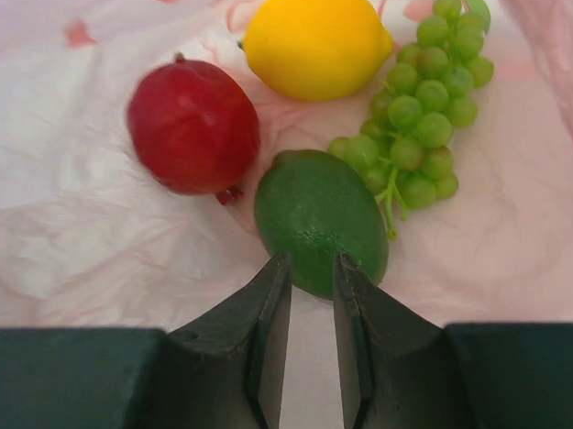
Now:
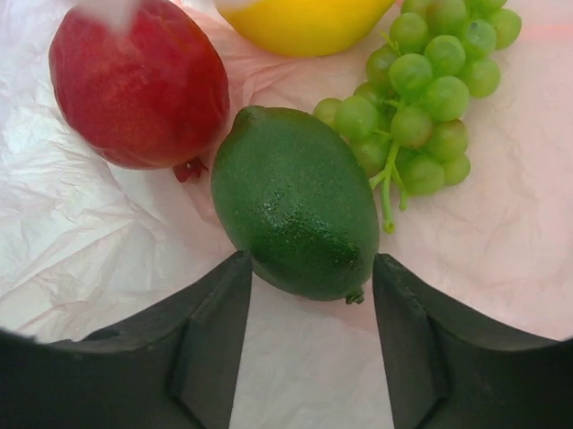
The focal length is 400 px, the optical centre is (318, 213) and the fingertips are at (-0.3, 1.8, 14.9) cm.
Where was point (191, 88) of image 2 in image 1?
[232, 131]
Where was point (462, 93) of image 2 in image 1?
[445, 125]
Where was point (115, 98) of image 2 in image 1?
[177, 141]
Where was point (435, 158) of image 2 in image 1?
[427, 177]
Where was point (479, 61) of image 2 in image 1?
[460, 99]
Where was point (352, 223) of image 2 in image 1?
[363, 234]
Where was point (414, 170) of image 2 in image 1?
[411, 188]
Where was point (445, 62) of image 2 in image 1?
[431, 102]
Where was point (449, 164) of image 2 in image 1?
[439, 182]
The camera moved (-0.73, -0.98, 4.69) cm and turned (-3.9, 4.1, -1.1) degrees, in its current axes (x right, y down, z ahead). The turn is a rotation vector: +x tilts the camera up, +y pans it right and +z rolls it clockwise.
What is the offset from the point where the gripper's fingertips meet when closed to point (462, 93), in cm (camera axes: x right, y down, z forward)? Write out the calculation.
Match in image 1: (445, 125)
Lens distortion: small
Without the rotation = (445, 125) rotated by (3.9, -4.1, 1.1) degrees = (418, 100)
Parallax in x = 418 − 462 = -44 px
Pixels from centre = 418 − 318 = 100 px
Depth = (focal length × move right − pixels from centre × move ahead) ÷ parallax = (400 × (-0.73) − 100 × 4.69) ÷ (-44) = (-292 − 469) ÷ (-44) = -761 ÷ (-44) = 17.3 cm
Right of the camera = (x − centre x) × depth ÷ focal length = (462 − 318) × 17.3 ÷ 400 = 6.2 cm
Down from the camera = (y − centre y) × depth ÷ focal length = (93 − 213) × 17.3 ÷ 400 = -5.2 cm
From the fingertips = (right, down, depth) − fingertips = (6.2, -5.2, 17.3) − (-0.3, 1.8, 14.9) = (6.5, -7.0, 2.4) cm
If I closed now, would that point be between the fingertips? no
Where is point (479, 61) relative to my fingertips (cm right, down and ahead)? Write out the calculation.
Match in image 1: (460, 99)
Lens distortion: small
Without the rotation = (460, 99) rotated by (3.9, -4.1, 1.1) degrees = (434, 74)
Parallax in x = 434 − 479 = -45 px
Pixels from centre = 434 − 318 = 116 px
Depth = (focal length × move right − pixels from centre × move ahead) ÷ parallax = (400 × (-0.73) − 116 × 4.69) ÷ (-45) = (-292 − 544.04) ÷ (-45) = -836.04 ÷ (-45) = 18.6 cm
Right of the camera = (x − centre x) × depth ÷ focal length = (479 − 318) × 18.6 ÷ 400 = 7.5 cm
Down from the camera = (y − centre y) × depth ÷ focal length = (61 − 213) × 18.6 ÷ 400 = -7.1 cm
From the fingertips = (right, down, depth) − fingertips = (7.5, -7.1, 18.6) − (-0.3, 1.8, 14.9) = (7.8, -8.9, 3.7) cm
If I closed now, would that point be between the fingertips? no
